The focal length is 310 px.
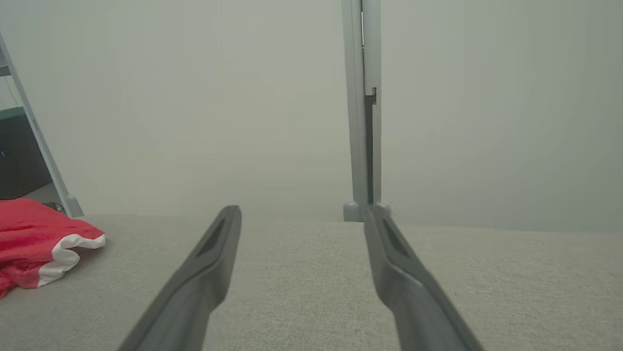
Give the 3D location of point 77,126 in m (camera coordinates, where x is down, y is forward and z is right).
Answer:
(-0.146, 0.863, -0.689)

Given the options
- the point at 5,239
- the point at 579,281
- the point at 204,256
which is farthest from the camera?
the point at 5,239

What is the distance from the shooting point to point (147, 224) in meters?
0.47

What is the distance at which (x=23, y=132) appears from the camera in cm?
157.7

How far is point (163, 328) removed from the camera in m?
0.06

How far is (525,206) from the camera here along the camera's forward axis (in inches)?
24.83

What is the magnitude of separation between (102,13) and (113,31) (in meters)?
0.05

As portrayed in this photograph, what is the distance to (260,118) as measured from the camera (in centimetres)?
71.6

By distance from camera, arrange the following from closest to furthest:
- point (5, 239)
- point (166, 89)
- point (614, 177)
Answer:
point (5, 239), point (614, 177), point (166, 89)

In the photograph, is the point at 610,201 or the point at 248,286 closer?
the point at 248,286

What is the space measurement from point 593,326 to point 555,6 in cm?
51.2

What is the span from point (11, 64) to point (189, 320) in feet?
3.93

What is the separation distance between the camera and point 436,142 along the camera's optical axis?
2.085 feet

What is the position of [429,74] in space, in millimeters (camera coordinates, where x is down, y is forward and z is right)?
(-193, 594, 225)

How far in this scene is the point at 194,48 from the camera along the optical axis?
0.70 metres

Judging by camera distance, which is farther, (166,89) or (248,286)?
(166,89)

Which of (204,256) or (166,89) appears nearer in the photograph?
(204,256)

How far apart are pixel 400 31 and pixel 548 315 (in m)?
0.51

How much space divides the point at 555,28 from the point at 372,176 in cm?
41.0

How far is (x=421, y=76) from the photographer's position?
0.60 meters

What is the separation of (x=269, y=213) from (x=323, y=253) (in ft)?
1.54

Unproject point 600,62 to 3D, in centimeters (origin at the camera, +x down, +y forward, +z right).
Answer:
(-18.8, 51.5, 48.1)

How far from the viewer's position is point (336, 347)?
9.00 inches
